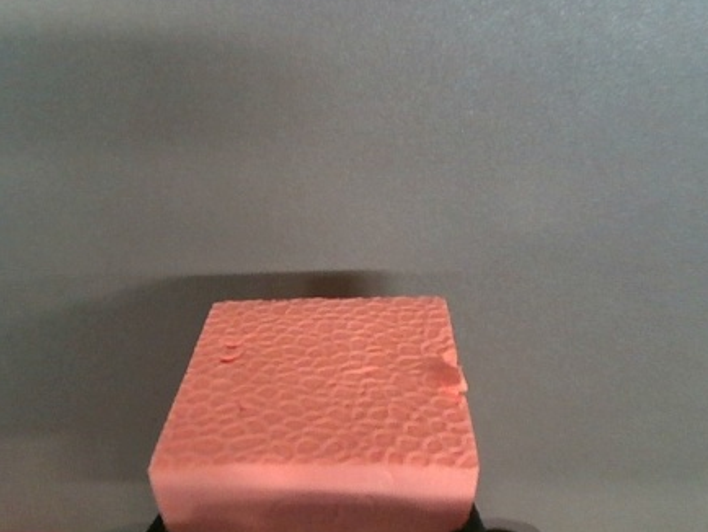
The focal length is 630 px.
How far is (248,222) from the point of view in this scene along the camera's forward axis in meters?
0.185

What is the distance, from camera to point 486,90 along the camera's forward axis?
17.3cm

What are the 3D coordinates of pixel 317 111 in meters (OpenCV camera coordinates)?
(-0.010, -0.043, 0.174)

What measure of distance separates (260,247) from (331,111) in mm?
45

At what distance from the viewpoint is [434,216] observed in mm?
186

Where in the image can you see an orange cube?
[317,449]

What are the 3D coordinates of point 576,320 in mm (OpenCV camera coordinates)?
(72, 18, 202)

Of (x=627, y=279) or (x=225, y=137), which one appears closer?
(x=225, y=137)

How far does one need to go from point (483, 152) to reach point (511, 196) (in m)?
0.016

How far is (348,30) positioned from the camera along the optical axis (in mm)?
166

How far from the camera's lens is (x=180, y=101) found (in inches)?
6.76

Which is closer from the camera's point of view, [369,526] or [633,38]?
[369,526]

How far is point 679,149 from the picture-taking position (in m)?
0.181

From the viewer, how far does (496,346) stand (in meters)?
0.204

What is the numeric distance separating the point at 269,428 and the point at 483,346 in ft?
0.337

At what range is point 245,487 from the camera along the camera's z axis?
113mm

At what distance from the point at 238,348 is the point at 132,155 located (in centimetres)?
7.1
